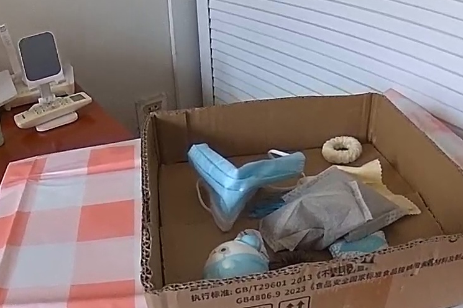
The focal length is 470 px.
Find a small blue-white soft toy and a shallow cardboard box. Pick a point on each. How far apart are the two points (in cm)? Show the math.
Small blue-white soft toy: pixel (240, 257), depth ≈ 29.9 cm
Shallow cardboard box: pixel (440, 257), depth ≈ 27.6 cm
Difference across the image ≈ 12.9 cm
Depth difference = 29.9 − 27.6 = 2.3 cm
Total distance = √(difference across the image² + depth difference²) = √(12.9² + 2.3²) = 13.1 cm
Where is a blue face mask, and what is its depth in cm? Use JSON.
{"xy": [230, 184], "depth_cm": 35.6}
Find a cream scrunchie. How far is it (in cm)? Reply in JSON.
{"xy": [340, 150], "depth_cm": 46.2}
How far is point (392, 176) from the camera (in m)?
0.441
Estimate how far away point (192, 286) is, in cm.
25.4
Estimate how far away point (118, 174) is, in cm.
49.5
